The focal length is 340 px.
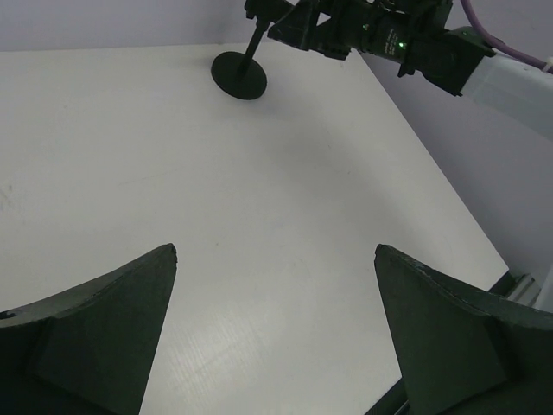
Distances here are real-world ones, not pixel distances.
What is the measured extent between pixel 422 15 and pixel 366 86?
1.518ft

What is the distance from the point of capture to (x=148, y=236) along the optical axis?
463mm

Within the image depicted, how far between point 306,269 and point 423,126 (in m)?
0.564

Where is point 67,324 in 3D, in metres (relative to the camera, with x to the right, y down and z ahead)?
(-0.046, 0.025, 0.074)

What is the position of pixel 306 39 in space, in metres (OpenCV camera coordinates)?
(0.039, -0.241, 0.468)

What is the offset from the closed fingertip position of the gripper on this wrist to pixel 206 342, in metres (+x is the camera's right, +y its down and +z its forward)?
(-0.091, 0.150, 0.285)

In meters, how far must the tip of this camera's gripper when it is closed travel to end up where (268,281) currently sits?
0.368

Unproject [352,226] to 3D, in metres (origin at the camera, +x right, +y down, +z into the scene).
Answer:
(0.137, 0.024, 0.623)

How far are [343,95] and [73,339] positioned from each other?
797 millimetres

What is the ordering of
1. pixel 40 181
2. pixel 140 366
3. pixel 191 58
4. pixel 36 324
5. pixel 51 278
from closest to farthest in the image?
pixel 36 324 < pixel 140 366 < pixel 51 278 < pixel 40 181 < pixel 191 58

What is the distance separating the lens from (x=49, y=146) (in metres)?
0.459

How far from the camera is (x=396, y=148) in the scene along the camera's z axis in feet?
2.571

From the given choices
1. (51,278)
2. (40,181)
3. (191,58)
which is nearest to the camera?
(51,278)

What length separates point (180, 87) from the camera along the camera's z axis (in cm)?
59.7

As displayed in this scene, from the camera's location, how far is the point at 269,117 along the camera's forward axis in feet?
2.156

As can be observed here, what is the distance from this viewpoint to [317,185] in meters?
0.632

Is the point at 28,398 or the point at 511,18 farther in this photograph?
the point at 511,18

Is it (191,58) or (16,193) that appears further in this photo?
(191,58)

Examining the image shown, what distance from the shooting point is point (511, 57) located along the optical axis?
0.380 meters

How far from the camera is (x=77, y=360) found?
0.253 ft

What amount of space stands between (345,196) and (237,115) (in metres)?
0.253

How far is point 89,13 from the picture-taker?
508mm

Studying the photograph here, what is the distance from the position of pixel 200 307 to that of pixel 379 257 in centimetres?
35.6

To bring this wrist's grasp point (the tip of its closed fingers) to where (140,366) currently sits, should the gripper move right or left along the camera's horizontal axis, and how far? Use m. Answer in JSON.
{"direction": "left", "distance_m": 0.044}

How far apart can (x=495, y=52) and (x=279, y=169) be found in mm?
352

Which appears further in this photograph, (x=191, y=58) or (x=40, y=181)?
(x=191, y=58)

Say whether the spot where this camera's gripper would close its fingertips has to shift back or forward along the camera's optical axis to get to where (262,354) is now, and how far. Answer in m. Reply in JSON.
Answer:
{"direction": "forward", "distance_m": 0.308}
